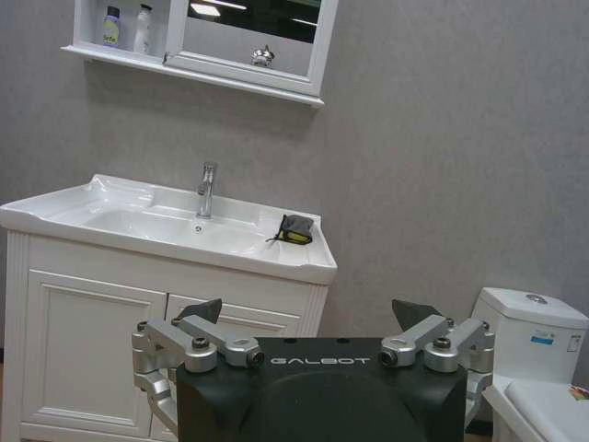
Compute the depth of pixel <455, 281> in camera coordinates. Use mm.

About 1396 millimetres.

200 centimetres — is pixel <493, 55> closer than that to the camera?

Yes.

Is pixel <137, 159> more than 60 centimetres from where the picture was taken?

Yes.

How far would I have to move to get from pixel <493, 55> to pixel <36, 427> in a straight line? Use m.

About 1.783 metres.

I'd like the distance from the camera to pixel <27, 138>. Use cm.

About 121.0 centimetres.

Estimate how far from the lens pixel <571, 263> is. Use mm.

About 1398 millimetres.

